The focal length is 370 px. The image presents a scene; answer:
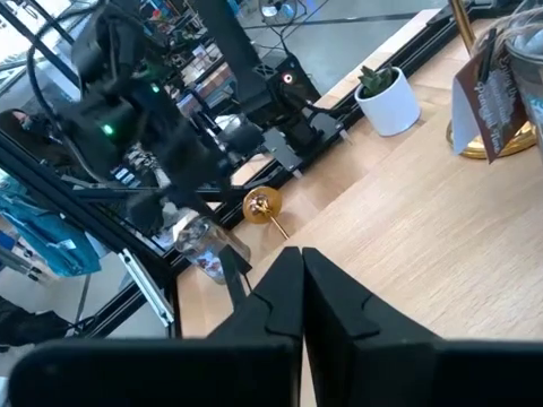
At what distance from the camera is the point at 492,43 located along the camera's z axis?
15.4 centimetres

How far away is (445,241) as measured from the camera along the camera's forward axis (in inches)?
8.05

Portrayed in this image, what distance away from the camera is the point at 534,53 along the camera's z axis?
0.134 meters

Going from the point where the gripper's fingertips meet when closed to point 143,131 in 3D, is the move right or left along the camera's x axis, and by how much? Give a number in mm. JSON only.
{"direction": "left", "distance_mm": 144}

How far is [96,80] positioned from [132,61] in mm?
42

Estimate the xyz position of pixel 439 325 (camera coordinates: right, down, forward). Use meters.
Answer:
(0.079, 0.057, 0.173)

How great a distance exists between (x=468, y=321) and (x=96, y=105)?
14.05 inches

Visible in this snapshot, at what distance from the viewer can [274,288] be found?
0.077 meters

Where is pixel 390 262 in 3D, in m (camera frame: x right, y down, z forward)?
(0.070, 0.035, 0.217)

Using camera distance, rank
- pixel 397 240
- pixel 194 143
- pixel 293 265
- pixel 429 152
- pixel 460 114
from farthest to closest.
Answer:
pixel 194 143
pixel 429 152
pixel 397 240
pixel 460 114
pixel 293 265

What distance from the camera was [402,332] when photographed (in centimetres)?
6.0

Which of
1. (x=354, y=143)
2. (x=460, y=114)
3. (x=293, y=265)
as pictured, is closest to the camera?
(x=293, y=265)

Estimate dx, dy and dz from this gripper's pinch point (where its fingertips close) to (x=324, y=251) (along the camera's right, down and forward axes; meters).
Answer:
(0.027, 0.016, 0.152)

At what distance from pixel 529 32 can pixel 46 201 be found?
629 mm

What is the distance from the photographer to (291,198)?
628 mm

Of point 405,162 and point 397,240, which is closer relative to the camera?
point 397,240

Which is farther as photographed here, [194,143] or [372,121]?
[372,121]

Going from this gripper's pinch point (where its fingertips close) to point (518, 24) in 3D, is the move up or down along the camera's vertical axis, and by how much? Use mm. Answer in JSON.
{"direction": "up", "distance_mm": 92}

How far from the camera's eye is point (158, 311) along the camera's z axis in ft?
1.972

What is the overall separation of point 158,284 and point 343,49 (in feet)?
10.545

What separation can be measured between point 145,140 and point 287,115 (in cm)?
30.1

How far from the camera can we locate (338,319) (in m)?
0.067

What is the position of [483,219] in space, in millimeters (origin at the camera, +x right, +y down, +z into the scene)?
(115, 9, 199)

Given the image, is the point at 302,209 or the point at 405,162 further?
the point at 302,209

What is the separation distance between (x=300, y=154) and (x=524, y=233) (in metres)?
0.502

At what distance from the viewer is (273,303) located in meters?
0.070

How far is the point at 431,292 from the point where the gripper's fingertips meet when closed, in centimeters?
11.0
